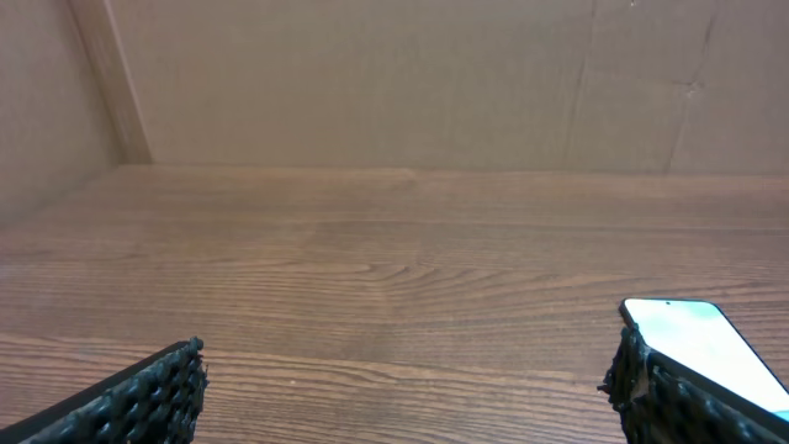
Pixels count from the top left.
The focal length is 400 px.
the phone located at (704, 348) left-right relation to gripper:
right
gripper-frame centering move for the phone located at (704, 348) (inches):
right by 9.1; down by 5.6
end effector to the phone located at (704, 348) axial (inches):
6.1
